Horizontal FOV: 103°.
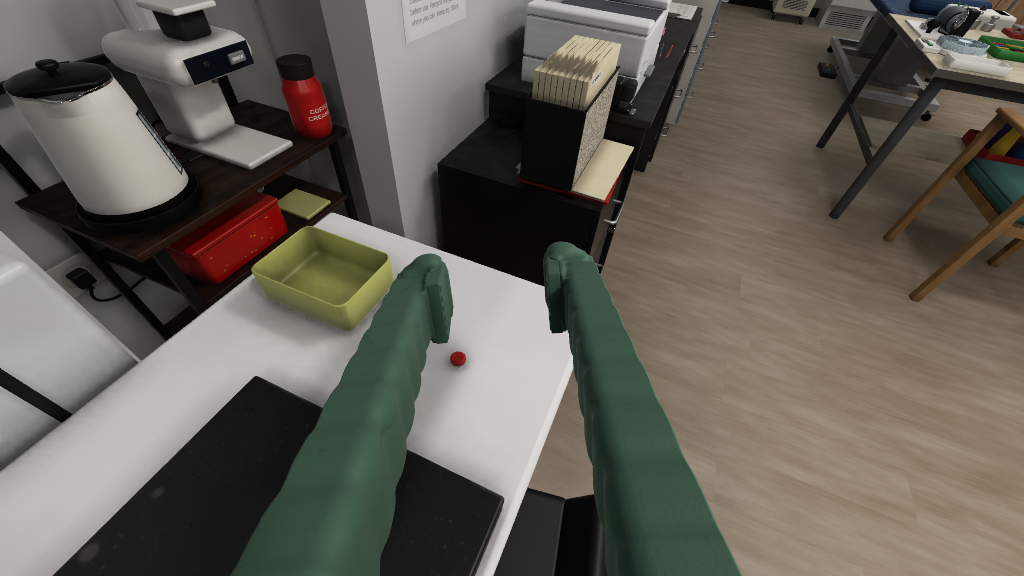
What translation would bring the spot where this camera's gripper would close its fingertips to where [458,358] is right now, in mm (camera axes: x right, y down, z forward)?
(-41, 66, 142)

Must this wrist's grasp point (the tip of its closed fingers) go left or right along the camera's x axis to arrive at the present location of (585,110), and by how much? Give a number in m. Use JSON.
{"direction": "right", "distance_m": 0.166}

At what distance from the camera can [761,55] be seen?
4.114m

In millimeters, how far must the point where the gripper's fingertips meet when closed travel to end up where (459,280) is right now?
225

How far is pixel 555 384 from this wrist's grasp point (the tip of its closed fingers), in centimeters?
17.1

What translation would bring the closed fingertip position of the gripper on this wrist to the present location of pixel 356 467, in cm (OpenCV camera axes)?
(-2.6, 4.1, -14.3)

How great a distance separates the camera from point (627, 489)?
7.7 cm

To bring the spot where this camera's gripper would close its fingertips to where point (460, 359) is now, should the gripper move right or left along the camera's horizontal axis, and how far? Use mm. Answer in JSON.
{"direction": "left", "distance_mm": 39}

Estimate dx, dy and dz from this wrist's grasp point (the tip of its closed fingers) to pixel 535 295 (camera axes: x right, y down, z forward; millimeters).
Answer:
(34, 10, 211)

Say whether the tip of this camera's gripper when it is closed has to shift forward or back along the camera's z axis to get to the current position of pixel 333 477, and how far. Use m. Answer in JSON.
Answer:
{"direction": "back", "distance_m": 0.146}

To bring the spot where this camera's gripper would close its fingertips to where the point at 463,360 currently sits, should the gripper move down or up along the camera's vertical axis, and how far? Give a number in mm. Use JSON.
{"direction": "down", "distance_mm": 68}

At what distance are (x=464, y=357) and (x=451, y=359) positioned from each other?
0.039 feet

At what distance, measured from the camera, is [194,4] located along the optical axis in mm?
689

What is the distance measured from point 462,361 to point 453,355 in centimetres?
1.0

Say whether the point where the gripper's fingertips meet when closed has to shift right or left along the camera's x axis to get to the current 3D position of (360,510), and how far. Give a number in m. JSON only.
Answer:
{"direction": "left", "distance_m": 0.023}

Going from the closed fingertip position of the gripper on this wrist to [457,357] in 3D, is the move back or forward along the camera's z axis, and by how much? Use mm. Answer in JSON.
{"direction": "forward", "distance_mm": 143}

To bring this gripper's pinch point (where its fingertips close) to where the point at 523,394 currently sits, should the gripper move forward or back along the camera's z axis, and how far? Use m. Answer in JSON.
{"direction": "forward", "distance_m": 0.129}

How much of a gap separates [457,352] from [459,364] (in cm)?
1.2

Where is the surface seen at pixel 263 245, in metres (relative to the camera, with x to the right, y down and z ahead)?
(-0.551, -0.094, 0.910)

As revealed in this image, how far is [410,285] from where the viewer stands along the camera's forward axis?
0.666 feet
